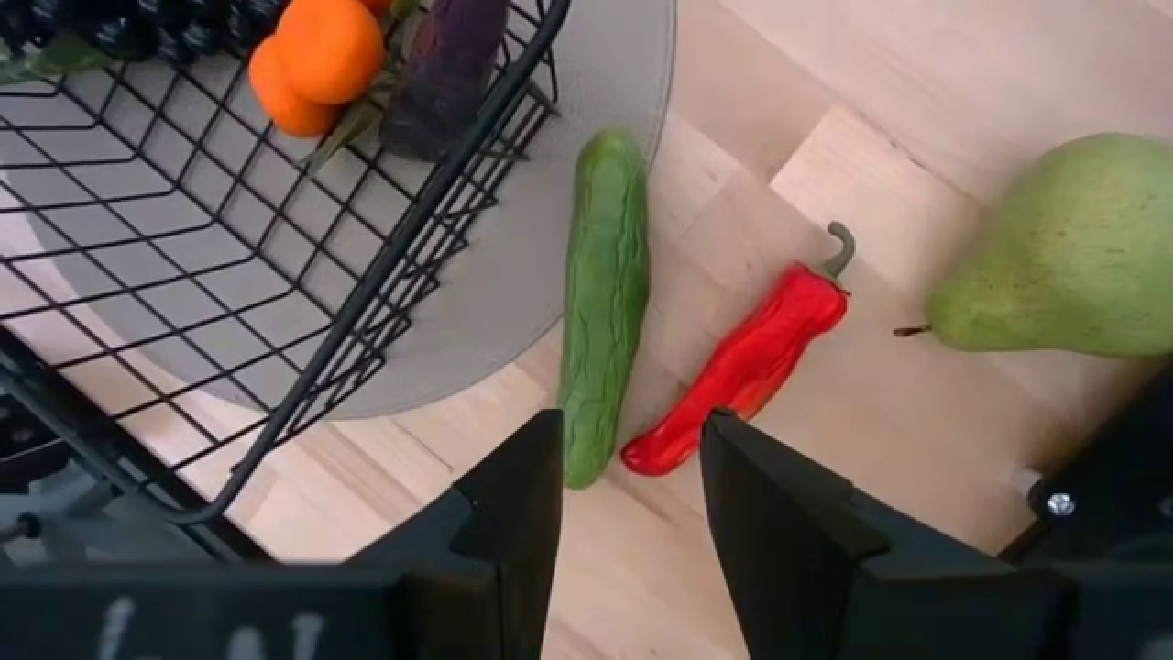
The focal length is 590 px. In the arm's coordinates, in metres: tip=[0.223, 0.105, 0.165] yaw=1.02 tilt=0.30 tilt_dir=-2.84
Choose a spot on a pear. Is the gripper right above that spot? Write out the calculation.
Pear: pixel (1074, 248)
Where the gripper would land: (698, 305)
Error right in the image: about 0.125 m
Error up in the image: about 0.031 m
Image right, in the arm's axes = (cos(yaw), sin(yaw)) = (cos(1.02), sin(1.02)) = (0.523, 0.852)
Image up, in the arm's axes = (-sin(yaw), cos(yaw)) = (-0.852, 0.523)
Move = error right * image right + error up * image up = 0.125 * (0.523, 0.852) + 0.031 * (-0.852, 0.523) = (0.039, 0.123) m
Target = tip + move = (0.223, 0.105) + (0.039, 0.123) = (0.262, 0.228) m
Distance to move = sqrt(0.039^2 + 0.123^2) = 0.129 m
Lined up (within 0.02 m)? 0.129 >= 0.02, so no
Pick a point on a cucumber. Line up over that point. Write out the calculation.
Cucumber: pixel (602, 292)
Where the gripper would land: (698, 305)
Error right in the image: about -0.039 m
Error up in the image: about 0.009 m
Image right, in the arm's axes = (cos(yaw), sin(yaw)) = (cos(1.02), sin(1.02)) = (0.523, 0.852)
Image up, in the arm's axes = (-sin(yaw), cos(yaw)) = (-0.852, 0.523)
Move = error right * image right + error up * image up = -0.039 * (0.523, 0.852) + 0.009 * (-0.852, 0.523) = (-0.028, -0.029) m
Target = tip + move = (0.223, 0.105) + (-0.028, -0.029) = (0.195, 0.076) m
Distance to move = sqrt((-0.028)^2 + (-0.029)^2) = 0.040 m
Already lined up (within 0.02 m)? 0.040 >= 0.02, so no
